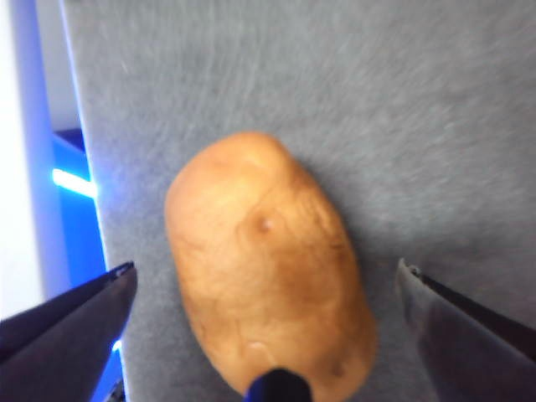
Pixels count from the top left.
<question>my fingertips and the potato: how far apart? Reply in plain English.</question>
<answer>From the end effector fingertips to the potato it is 2.9 cm.</answer>
